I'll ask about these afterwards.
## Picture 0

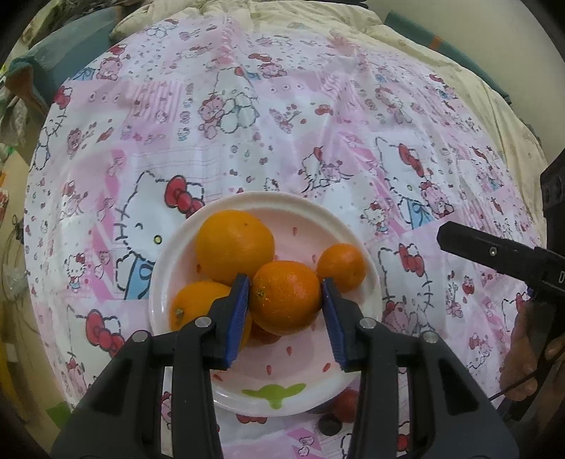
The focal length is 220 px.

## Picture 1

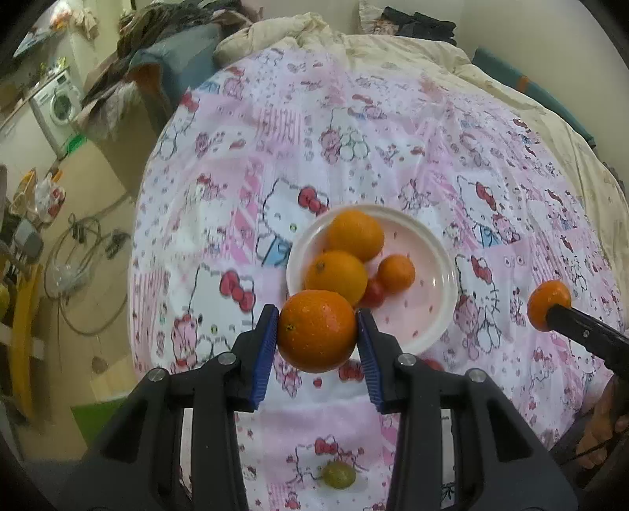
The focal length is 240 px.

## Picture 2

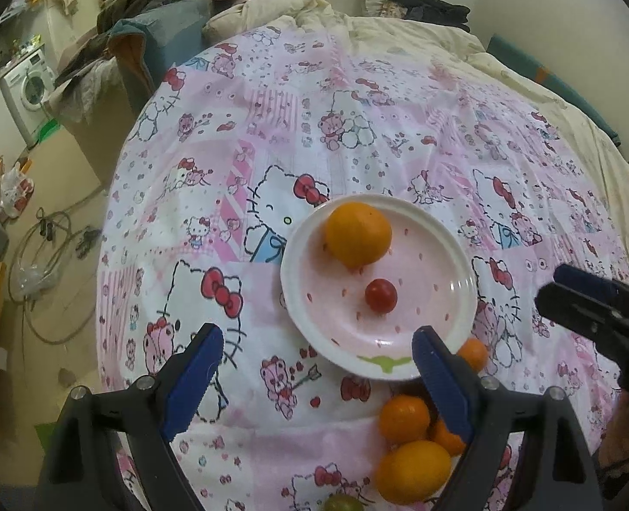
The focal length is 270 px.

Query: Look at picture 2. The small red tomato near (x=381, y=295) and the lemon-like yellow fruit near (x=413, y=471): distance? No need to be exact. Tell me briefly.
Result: Around 16 cm, point to point.
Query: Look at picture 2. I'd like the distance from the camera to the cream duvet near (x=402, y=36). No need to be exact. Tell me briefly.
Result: It's 80 cm away.
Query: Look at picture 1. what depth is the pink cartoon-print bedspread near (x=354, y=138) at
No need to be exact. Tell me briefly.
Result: Maybe 37 cm.
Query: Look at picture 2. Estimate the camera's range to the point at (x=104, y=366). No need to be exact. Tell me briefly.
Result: I'd say 21 cm.
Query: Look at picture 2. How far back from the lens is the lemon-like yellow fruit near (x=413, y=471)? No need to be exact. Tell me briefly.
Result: Its depth is about 14 cm.
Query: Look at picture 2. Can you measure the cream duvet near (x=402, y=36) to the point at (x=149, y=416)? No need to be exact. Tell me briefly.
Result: Roughly 130 cm.
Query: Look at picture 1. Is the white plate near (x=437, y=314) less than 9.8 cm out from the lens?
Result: Nope
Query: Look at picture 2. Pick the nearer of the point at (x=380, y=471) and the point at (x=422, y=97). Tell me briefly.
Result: The point at (x=380, y=471) is the nearer one.
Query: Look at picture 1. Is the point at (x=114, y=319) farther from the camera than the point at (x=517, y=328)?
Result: Yep
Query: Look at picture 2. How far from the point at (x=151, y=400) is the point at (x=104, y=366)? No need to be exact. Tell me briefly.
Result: It's about 25 cm.
